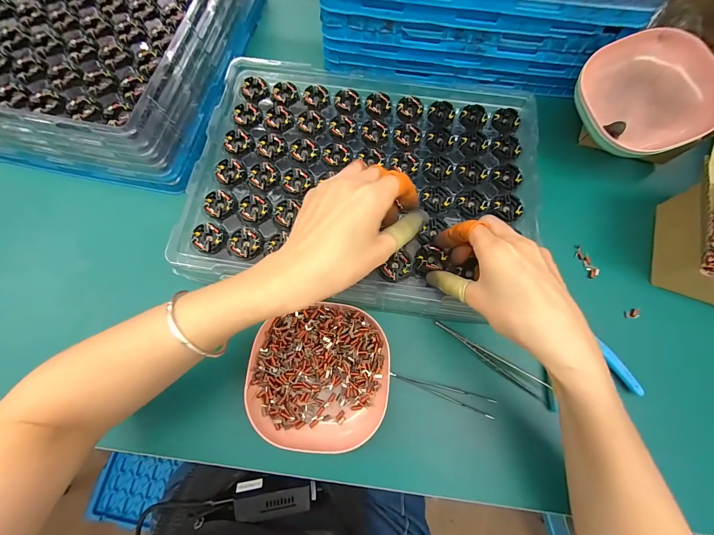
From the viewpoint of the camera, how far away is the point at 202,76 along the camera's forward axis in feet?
1.234

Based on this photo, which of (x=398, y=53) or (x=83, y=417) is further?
(x=398, y=53)

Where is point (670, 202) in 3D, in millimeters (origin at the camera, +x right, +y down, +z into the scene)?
(377, -78, 369)

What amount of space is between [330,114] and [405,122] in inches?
3.54

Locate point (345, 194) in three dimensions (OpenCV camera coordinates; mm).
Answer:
(-8, -51, 212)

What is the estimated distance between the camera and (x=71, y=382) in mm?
211

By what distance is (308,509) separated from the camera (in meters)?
0.324

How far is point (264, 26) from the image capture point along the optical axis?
49.1 centimetres

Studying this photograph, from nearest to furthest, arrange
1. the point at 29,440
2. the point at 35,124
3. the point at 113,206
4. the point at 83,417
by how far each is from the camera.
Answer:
the point at 29,440
the point at 83,417
the point at 35,124
the point at 113,206

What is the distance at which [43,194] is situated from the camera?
40.8 centimetres

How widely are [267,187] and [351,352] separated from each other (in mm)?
199

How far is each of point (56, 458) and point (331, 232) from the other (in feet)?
0.765

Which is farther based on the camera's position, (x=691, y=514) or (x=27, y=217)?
(x=691, y=514)

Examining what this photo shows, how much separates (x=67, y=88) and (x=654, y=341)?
0.981 metres

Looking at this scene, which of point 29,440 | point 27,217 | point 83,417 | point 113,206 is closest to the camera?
point 29,440

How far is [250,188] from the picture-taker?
0.334 meters

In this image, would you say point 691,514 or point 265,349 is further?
point 691,514

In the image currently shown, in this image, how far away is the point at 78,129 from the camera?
0.308 meters

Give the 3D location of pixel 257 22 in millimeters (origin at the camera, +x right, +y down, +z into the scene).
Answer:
(-154, -380, 476)

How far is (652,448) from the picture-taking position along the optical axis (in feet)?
2.054

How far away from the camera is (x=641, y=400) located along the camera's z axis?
655 millimetres

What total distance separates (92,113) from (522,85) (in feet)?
1.743

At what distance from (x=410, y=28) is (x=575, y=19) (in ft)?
0.610
